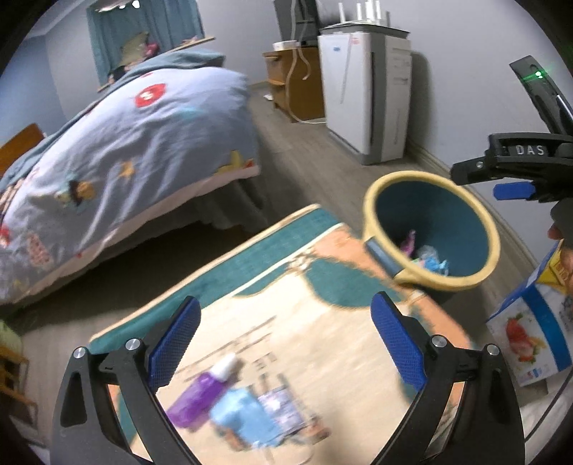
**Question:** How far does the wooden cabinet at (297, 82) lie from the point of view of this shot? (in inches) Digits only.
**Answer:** 42.4

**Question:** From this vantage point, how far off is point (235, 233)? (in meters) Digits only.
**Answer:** 0.700

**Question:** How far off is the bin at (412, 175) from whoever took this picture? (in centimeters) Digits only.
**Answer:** 37.7

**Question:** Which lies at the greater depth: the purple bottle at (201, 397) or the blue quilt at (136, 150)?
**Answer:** blue quilt

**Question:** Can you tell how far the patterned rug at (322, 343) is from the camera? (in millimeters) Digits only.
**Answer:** 240

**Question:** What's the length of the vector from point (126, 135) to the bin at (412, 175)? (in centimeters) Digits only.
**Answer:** 58.5

